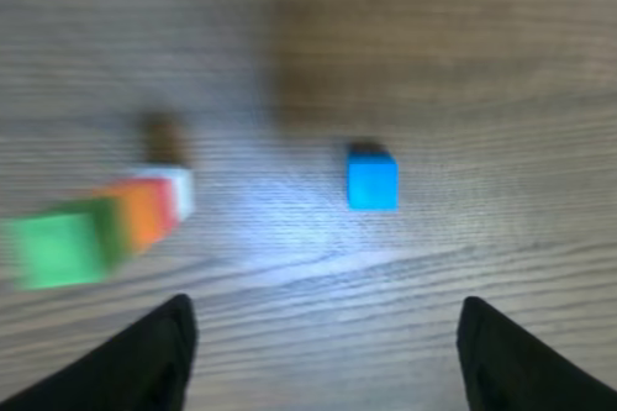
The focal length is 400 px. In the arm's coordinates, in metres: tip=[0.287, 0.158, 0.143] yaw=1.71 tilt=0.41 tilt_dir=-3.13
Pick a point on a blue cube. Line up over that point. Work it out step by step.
Blue cube: at (372, 166)
Where the gripper would land: (336, 189)
Error right in the image ≈ 0.021 m
Error up in the image ≈ 0.017 m
Image right, in the arm's axes = (cos(yaw), sin(yaw)) = (cos(1.71), sin(1.71)) = (-0.139, 0.990)
Image up, in the arm's axes = (-sin(yaw), cos(yaw)) = (-0.990, -0.139)
Move = error right · image right + error up · image up = 0.021 · (-0.139, 0.990) + 0.017 · (-0.990, -0.139) = (-0.020, 0.018) m
Target = tip + move = (0.287, 0.158) + (-0.020, 0.018) = (0.267, 0.176) m
Length of the move = √((-0.020)² + 0.018²) = 0.027 m
Already lined up (within 0.02 m)? 0.027 ≥ 0.02, so no
